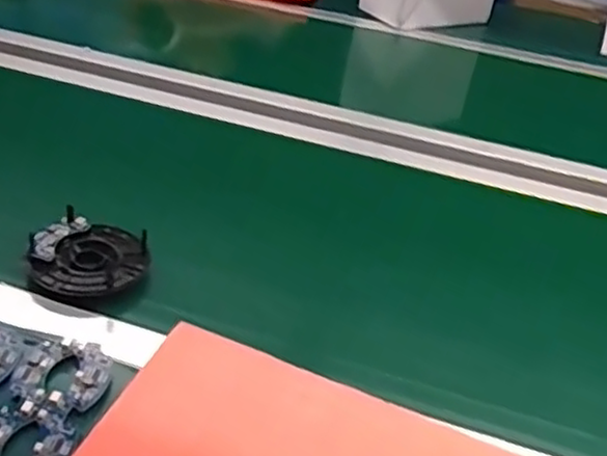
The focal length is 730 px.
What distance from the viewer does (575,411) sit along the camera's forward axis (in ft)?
3.090

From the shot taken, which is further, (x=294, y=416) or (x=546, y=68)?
(x=546, y=68)

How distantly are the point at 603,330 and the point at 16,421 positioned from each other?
28.37 inches

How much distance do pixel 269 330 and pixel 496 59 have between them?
27.84 inches

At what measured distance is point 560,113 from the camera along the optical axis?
1509mm

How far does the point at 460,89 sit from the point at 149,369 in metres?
1.155

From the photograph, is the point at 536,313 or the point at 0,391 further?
the point at 536,313

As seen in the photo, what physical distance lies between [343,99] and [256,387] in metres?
1.071

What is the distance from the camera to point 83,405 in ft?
1.637

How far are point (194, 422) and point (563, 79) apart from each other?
3.997 feet

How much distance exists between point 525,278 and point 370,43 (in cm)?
61.5

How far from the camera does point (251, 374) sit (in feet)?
1.781

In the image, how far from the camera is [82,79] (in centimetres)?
102.6

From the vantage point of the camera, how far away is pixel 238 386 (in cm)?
53.1

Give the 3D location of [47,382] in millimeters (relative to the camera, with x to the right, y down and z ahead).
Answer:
(-182, 109, 511)

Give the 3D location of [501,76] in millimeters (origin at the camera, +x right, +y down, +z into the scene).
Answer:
(399, -311, 1503)

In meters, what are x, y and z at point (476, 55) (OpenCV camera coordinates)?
(0.343, -0.348, 1.474)

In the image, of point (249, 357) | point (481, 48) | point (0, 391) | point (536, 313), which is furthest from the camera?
point (481, 48)

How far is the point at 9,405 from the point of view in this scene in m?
0.485

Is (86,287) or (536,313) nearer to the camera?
(86,287)

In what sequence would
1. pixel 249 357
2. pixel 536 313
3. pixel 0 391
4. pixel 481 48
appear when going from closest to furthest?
pixel 0 391, pixel 249 357, pixel 536 313, pixel 481 48

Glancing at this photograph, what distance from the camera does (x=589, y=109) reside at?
1479mm

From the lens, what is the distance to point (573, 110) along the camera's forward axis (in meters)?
1.494
